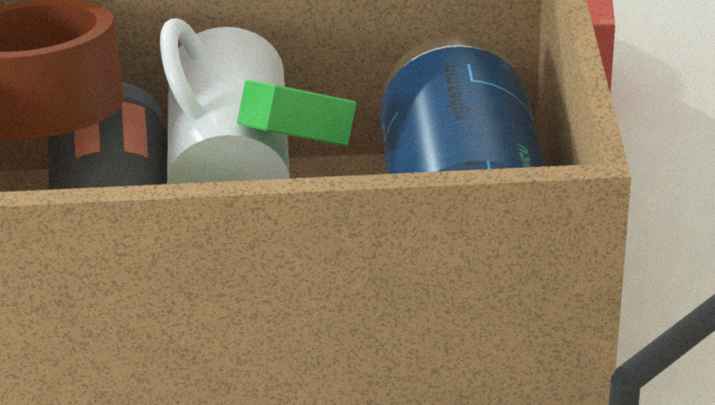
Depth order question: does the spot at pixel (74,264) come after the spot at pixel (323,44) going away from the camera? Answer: no
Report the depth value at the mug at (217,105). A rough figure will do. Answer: 4 ft or so.
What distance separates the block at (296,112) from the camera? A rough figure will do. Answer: Somewhere near 4 ft.
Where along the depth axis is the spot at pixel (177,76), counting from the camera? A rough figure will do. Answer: Somewhere near 4 ft.
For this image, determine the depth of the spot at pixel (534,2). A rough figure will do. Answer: Its depth is about 4 ft.
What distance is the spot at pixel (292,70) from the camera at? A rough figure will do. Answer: I'd estimate 4 ft.
